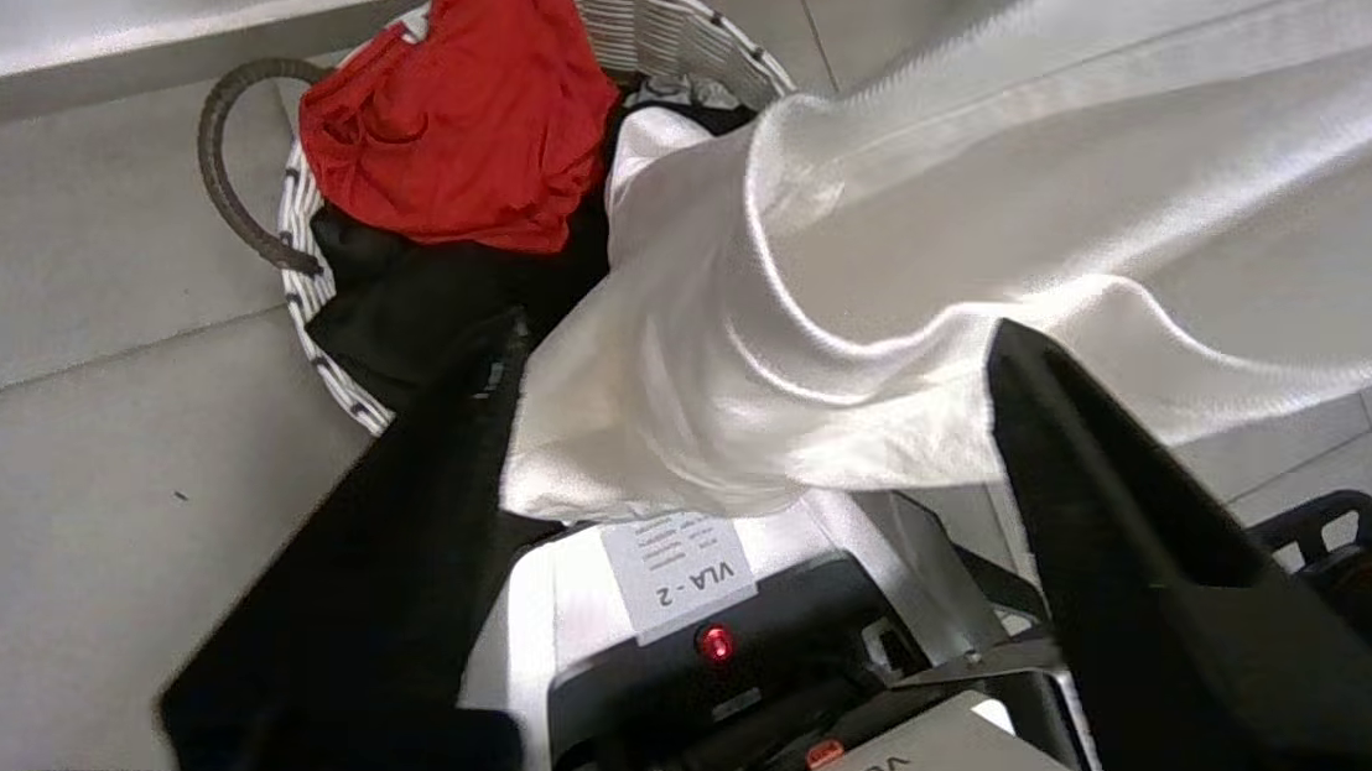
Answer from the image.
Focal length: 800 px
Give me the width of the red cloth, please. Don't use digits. nineteen centimetres
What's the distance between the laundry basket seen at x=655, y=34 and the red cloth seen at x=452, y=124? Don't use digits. nineteen centimetres
